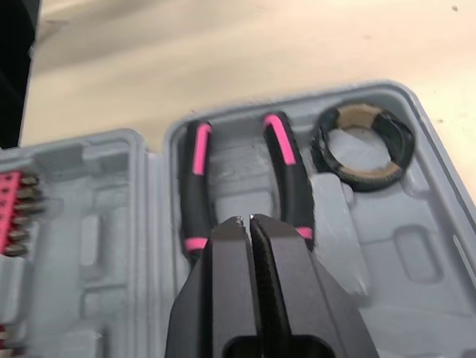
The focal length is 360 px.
Imagine sliding the pliers at (x=295, y=192) to where the black tape roll at (x=342, y=117) is: how far left/right, up/down and forward/back does it go, by the camera's axes? (Unit: cm) Count right and down and forward as positive. Format: JSON Answer: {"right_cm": 3, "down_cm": -4, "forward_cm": 2}
If the gripper fingers can only open to 1.8 centimetres, is the black tape roll narrow enough to fit between them? Format: JSON Answer: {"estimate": false}
